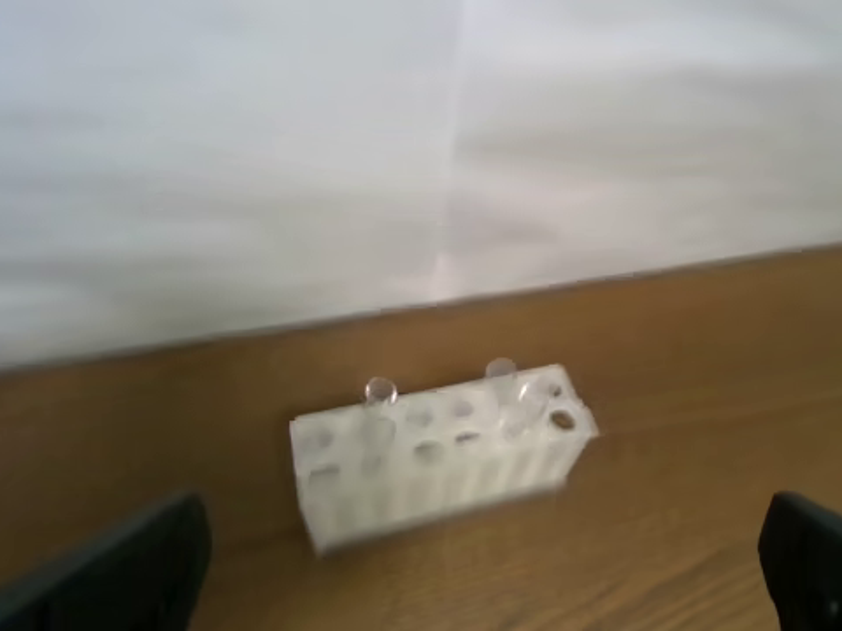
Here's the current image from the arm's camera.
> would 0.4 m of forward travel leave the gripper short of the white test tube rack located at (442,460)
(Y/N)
N
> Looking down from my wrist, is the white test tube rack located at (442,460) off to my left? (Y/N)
Y
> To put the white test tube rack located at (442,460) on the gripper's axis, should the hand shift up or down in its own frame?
down
